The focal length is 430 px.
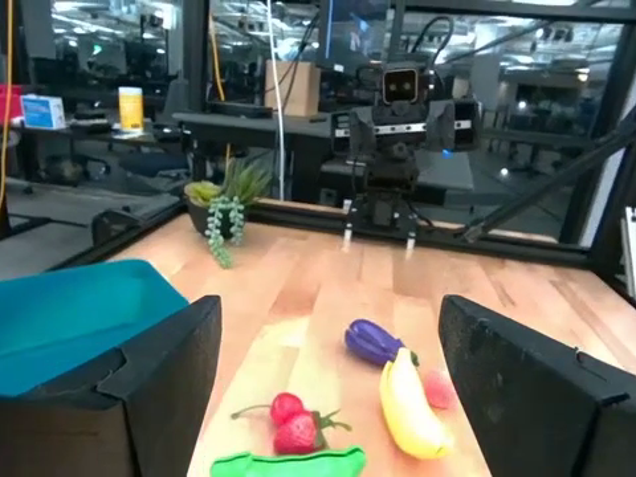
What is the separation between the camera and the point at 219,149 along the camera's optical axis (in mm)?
1151

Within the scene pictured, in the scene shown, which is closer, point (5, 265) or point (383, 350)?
point (383, 350)

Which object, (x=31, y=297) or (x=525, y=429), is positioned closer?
(x=525, y=429)

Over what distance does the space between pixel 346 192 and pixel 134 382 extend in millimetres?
970

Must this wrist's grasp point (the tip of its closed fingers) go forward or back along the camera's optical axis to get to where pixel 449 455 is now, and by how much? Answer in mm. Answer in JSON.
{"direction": "forward", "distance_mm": 202}

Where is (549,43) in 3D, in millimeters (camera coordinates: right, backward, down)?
(1726, -3306, -1462)

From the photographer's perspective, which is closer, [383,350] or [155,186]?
[383,350]

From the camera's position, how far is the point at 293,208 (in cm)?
81.9

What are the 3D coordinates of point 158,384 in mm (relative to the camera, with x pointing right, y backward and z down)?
(-26, -68, 24)

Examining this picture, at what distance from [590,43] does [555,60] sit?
0.240m

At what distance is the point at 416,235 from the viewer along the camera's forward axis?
741 millimetres

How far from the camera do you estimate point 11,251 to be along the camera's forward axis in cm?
239.4

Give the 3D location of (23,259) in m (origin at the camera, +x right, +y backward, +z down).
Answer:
(-1.670, -2.319, 0.116)

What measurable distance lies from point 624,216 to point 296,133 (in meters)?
0.670

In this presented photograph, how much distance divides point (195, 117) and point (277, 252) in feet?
2.074

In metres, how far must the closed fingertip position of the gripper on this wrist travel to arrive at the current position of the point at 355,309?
0.406

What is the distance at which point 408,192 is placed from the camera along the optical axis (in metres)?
0.735

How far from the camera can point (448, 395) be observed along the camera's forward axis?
1.169 ft

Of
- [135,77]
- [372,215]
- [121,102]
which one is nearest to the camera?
[372,215]

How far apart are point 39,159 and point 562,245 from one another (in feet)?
13.330

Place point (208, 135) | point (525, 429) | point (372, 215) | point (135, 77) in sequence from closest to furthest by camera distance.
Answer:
point (525, 429) < point (372, 215) < point (208, 135) < point (135, 77)

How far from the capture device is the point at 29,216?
2965mm

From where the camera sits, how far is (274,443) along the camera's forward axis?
29.2 centimetres

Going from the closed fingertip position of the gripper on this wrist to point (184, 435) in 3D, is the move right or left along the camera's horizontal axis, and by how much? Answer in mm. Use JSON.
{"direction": "left", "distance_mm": 29}

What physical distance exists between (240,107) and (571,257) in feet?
2.783

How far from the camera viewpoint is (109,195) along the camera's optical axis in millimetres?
3597

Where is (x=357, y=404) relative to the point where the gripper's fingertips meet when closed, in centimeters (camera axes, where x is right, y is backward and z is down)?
(2.8, -24.0, 11.5)
